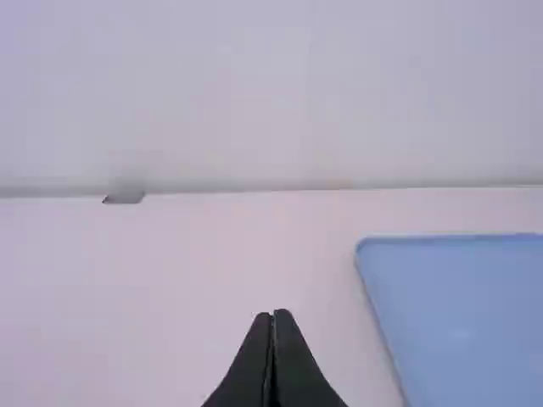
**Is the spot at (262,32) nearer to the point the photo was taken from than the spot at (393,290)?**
no

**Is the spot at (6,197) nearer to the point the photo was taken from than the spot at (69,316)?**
no

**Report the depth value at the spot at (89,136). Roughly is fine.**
56 centimeters

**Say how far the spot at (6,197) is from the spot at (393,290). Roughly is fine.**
62 centimeters

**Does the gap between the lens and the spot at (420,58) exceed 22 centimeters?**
yes

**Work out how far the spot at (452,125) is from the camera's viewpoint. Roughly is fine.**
56 centimeters

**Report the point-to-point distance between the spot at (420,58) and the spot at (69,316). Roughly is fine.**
58 centimeters

